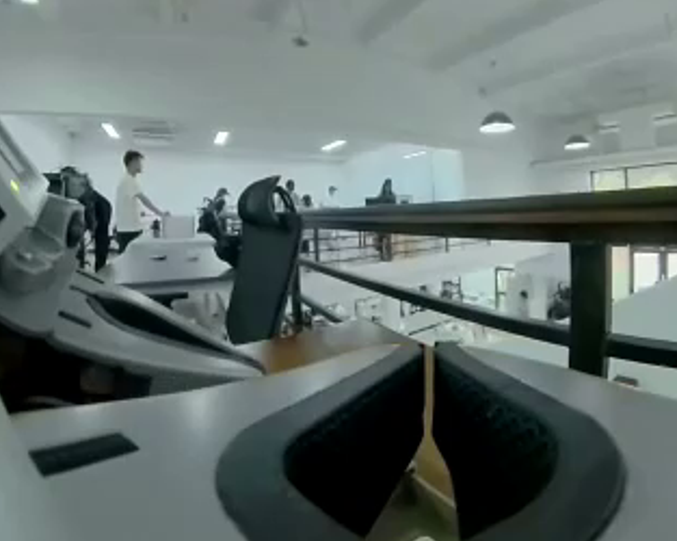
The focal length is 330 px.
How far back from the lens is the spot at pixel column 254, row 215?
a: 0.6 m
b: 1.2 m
b
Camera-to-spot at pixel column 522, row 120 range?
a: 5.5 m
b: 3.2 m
a
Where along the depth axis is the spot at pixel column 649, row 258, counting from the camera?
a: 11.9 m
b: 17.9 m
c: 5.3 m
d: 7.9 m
c
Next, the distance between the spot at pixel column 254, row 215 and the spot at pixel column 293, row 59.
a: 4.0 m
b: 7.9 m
a
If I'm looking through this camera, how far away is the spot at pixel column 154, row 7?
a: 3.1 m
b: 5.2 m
a
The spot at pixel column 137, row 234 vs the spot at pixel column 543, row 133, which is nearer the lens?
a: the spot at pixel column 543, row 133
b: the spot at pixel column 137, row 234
b
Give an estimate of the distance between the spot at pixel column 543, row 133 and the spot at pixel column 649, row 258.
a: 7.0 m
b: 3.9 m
b
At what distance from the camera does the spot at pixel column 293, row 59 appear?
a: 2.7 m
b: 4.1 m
b
